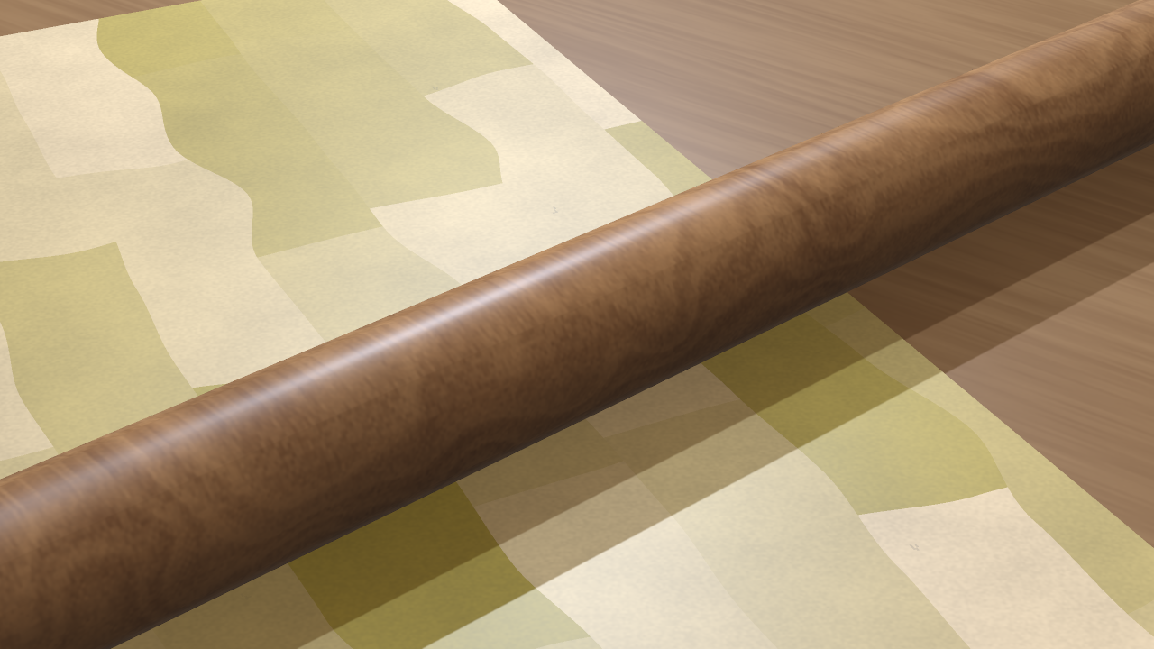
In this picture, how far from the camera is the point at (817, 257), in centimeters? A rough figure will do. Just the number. 34
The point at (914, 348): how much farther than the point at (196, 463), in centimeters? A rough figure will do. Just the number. 7
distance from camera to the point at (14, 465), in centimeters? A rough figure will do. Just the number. 32
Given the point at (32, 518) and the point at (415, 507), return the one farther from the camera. point at (415, 507)
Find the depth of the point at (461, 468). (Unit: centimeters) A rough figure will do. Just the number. 30
